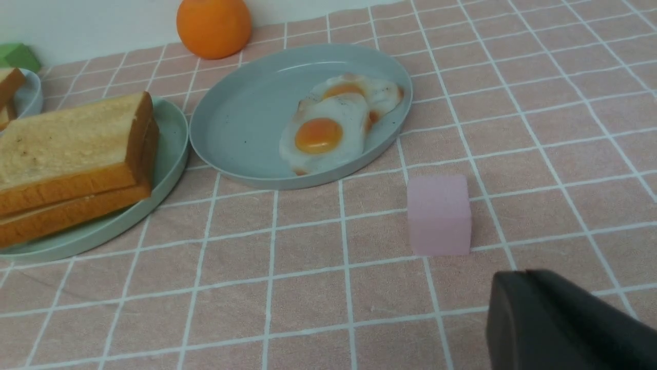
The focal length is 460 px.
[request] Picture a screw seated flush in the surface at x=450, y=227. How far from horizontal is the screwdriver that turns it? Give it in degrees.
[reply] 4 degrees.
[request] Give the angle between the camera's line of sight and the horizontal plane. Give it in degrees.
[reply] 43 degrees.
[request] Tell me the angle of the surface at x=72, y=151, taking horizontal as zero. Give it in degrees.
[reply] 6 degrees.
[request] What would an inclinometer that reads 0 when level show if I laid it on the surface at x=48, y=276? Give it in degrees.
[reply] 0 degrees.
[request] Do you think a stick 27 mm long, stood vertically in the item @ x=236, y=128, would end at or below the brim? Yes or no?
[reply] No.
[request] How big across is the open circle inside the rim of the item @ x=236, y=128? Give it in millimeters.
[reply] 173 mm.
